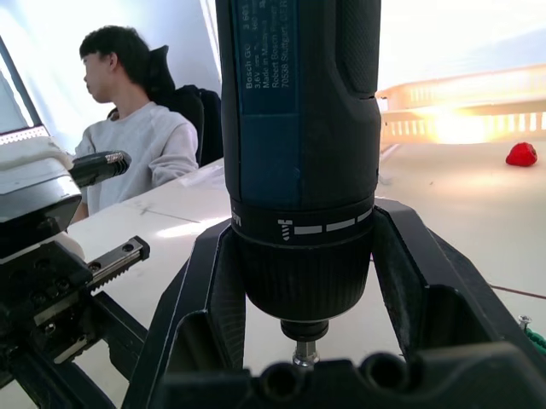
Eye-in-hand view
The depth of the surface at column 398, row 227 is 74 mm.
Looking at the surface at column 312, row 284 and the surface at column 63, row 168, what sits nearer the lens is the surface at column 312, row 284.
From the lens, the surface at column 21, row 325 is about 124 mm away.
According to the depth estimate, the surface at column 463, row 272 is 63 mm from the camera.
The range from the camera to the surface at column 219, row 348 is 64 mm.
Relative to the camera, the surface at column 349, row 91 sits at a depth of 66 mm.
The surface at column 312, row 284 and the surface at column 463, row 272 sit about 32 mm from each other.
